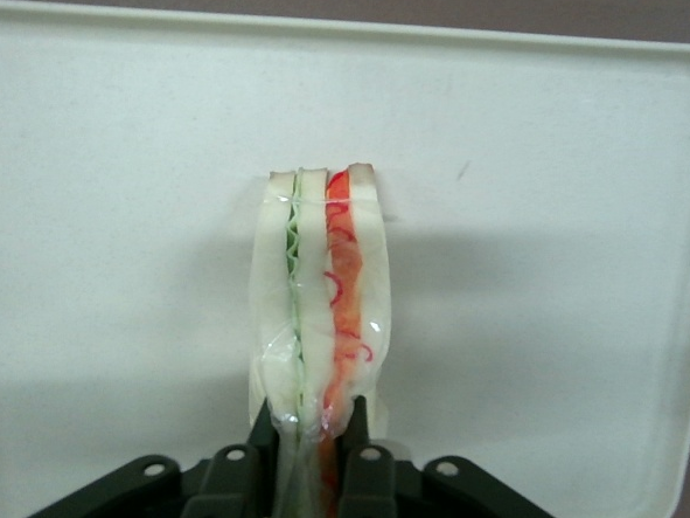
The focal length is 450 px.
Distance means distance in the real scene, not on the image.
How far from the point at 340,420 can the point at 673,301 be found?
0.663 feet

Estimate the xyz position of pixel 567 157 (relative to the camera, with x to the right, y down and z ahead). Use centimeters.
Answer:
(10.6, -4.8, 21.4)

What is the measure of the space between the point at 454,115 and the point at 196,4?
0.119 m

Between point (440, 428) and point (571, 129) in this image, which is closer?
point (571, 129)

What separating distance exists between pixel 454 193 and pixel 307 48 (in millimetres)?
91

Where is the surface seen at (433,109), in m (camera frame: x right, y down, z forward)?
(0.040, -0.067, 0.205)

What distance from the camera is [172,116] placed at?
19.7cm

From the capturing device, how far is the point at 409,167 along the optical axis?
0.686 feet

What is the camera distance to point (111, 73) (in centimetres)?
19.1

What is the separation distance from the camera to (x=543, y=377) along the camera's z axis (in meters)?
0.236

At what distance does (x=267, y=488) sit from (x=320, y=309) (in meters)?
0.054

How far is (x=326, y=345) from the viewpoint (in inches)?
5.59

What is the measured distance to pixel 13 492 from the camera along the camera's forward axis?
0.220 metres

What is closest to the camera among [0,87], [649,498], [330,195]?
[330,195]

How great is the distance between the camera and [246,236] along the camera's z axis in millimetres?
208

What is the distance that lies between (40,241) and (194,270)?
67 millimetres

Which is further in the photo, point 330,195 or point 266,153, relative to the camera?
point 266,153

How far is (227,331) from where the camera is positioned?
0.709 ft

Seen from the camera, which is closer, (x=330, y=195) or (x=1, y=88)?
(x=330, y=195)

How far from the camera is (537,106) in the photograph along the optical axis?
8.22 inches

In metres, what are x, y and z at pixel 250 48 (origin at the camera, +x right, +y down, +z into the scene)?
(-0.040, -0.089, 0.194)

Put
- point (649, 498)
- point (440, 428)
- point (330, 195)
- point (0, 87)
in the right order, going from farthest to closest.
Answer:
point (649, 498) > point (440, 428) > point (0, 87) > point (330, 195)

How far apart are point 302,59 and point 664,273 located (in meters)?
0.209
